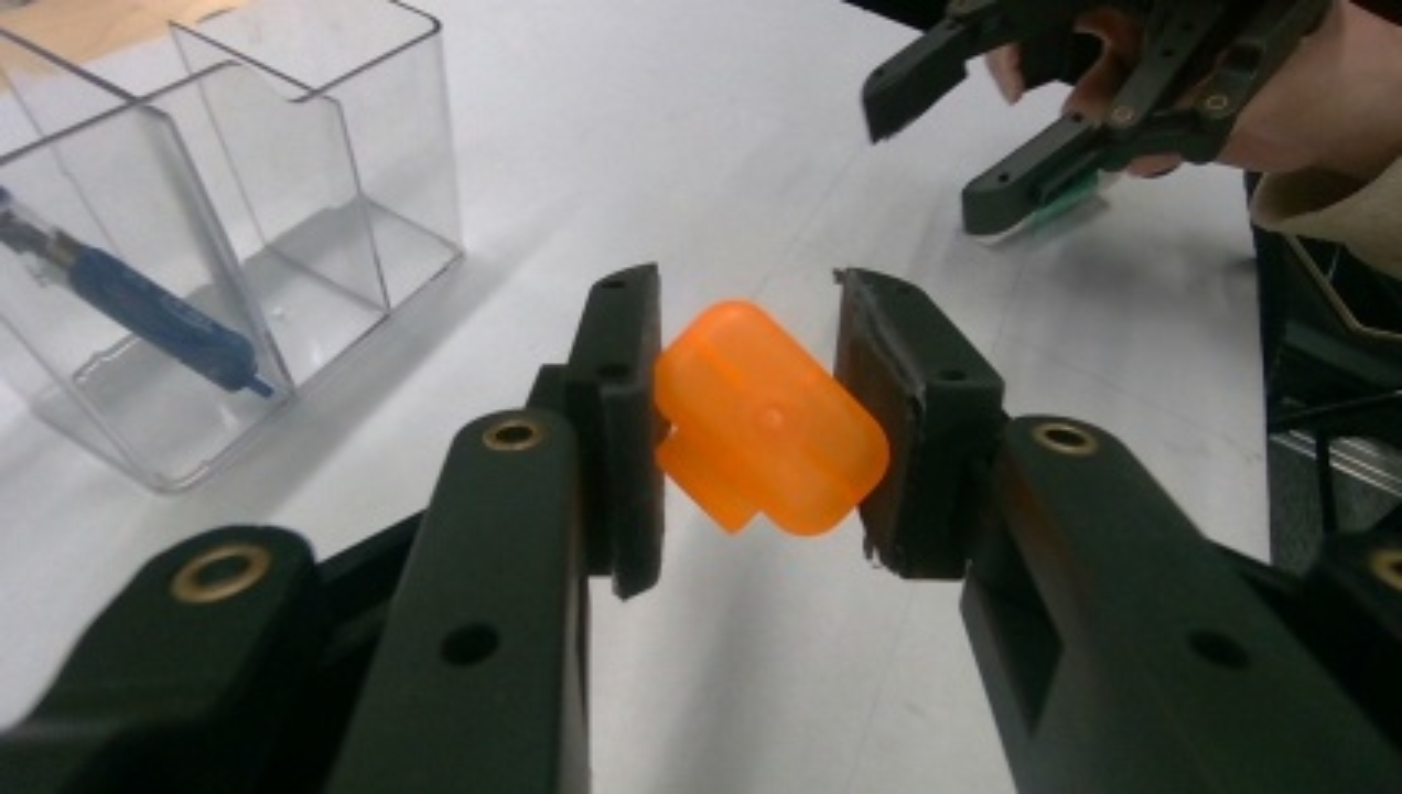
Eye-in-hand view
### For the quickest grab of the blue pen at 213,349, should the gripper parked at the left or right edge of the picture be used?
Left.

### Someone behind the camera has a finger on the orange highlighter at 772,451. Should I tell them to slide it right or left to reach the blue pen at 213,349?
Left.

